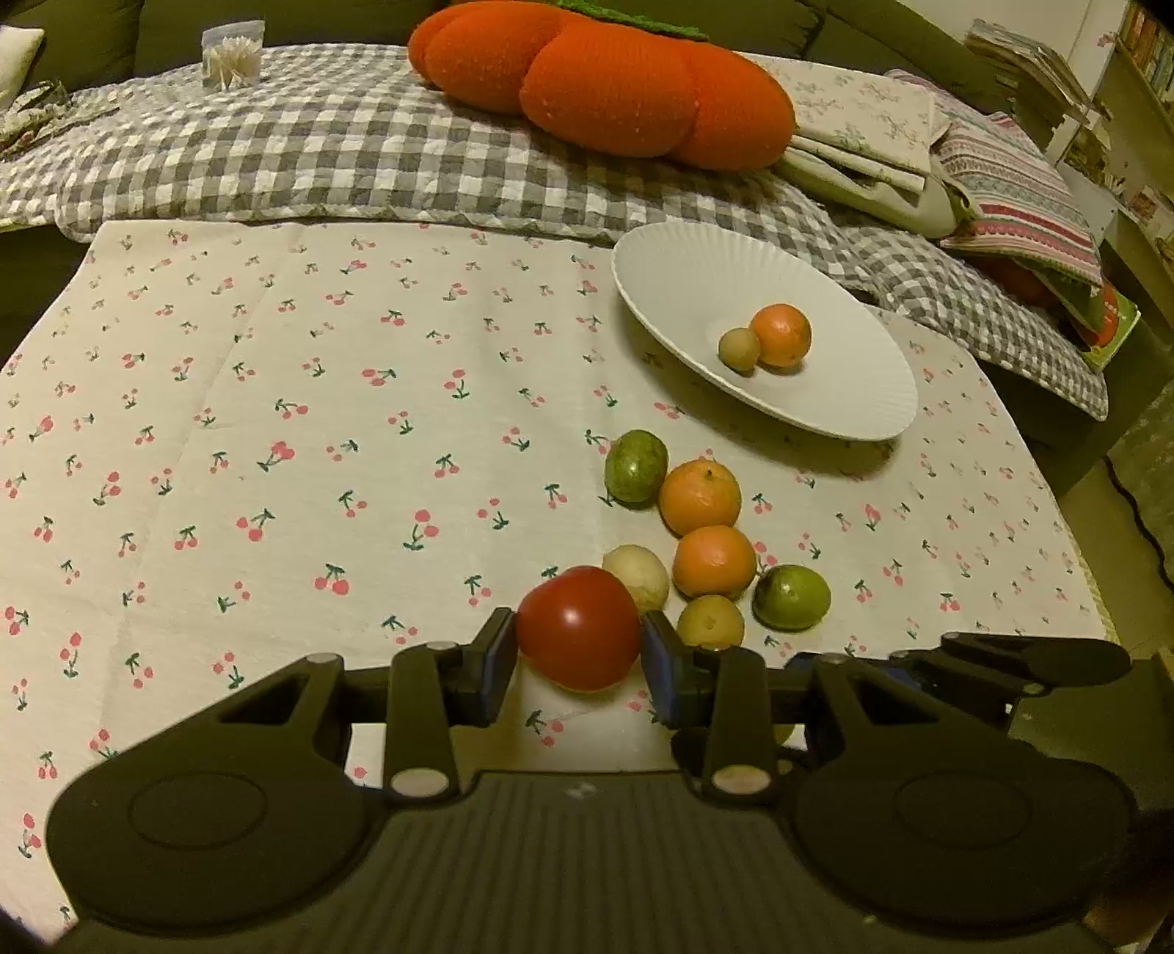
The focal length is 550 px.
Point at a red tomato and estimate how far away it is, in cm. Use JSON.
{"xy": [579, 627], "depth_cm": 14.1}
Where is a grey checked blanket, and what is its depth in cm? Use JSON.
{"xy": [308, 161], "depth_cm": 30.3}
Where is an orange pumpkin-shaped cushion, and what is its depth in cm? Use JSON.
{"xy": [608, 80], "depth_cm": 29.8}
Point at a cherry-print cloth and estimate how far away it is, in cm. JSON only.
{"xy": [293, 439], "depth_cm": 22.0}
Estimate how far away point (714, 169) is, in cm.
38.3
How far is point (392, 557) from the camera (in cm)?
20.0
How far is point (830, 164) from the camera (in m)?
0.510
